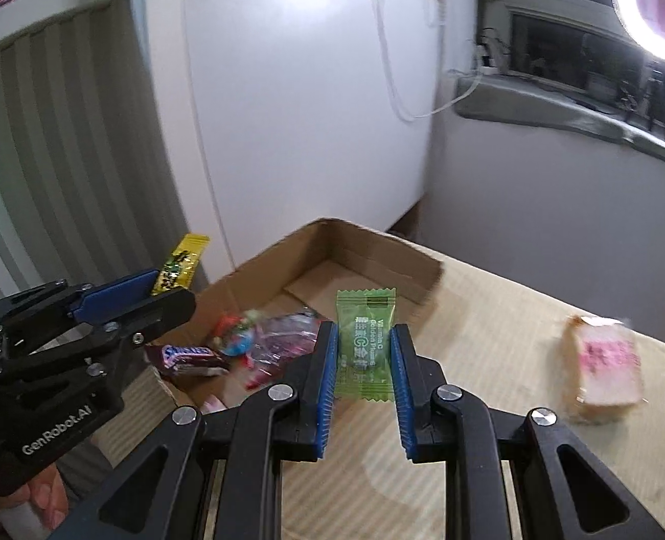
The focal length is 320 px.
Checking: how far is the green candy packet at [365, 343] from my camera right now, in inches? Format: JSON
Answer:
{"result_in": 4.2}
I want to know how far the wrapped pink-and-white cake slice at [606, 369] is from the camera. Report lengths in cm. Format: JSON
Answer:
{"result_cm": 19.9}
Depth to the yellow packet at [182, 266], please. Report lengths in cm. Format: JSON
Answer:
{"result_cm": 14.7}
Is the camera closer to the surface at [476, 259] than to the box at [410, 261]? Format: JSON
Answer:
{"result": false}
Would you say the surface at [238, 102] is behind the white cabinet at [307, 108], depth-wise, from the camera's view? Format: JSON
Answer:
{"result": false}
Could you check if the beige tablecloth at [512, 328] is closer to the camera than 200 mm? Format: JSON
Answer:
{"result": false}
